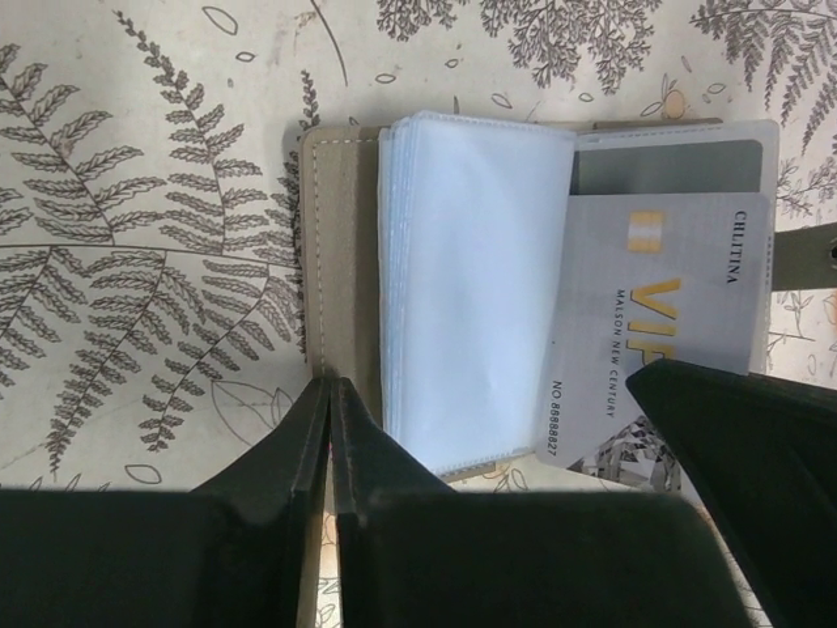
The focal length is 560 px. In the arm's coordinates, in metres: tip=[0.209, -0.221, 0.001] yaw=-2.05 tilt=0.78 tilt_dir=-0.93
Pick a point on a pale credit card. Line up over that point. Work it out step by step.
Pale credit card: at (665, 251)
Where the gripper would land: (324, 386)
Offset right in the image ~ 0.084 m
Offset up in the image ~ 0.037 m
Image right, in the arm's axes = (cos(yaw), sin(yaw)) = (cos(-2.05), sin(-2.05)) = (-0.461, -0.887)
Image up, in the arm's axes = (-sin(yaw), cos(yaw)) = (0.887, -0.461)
Move = offset right * image right + offset up * image up = 0.084 * (-0.461, -0.887) + 0.037 * (0.887, -0.461) = (-0.006, -0.092) m
Goal = tip + move = (0.209, -0.221) + (-0.006, -0.092) = (0.203, -0.313) m
Distance to move = sqrt((-0.006)**2 + (-0.092)**2) = 0.092 m
Lined up before moving (within 0.02 m)? 0.092 >= 0.02, so no
